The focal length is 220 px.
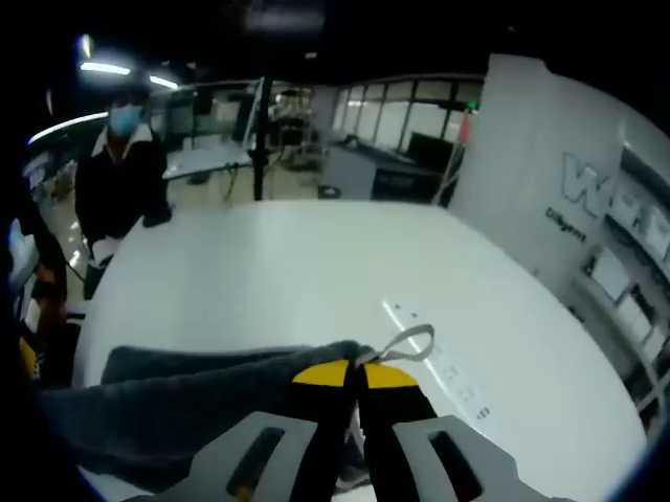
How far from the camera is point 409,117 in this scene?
134.47 inches

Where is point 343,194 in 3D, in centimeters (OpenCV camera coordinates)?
(-6.1, -77.7, 250.2)

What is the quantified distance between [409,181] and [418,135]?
160.3cm

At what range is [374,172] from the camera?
6.628 ft

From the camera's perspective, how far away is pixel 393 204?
0.836m

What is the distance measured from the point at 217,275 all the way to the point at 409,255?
0.424 metres

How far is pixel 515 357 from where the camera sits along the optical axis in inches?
11.79

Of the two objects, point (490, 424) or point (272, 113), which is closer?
point (490, 424)

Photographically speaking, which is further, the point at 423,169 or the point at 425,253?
the point at 423,169

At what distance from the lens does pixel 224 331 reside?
260mm

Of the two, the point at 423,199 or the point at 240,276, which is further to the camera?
the point at 423,199

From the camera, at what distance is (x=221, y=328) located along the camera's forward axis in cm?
26.1

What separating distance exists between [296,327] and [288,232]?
272 mm

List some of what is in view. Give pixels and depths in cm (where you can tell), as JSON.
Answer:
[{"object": "person", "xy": [120, 173]}, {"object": "table", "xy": [314, 261], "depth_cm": 43.2}, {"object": "towel", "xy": [178, 403]}]

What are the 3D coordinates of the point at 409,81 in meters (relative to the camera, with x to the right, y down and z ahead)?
(1.175, -3.495, 3.136)

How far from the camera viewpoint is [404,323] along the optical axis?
0.339 metres

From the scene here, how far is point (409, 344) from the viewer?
30.5 cm

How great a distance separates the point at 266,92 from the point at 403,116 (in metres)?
3.999
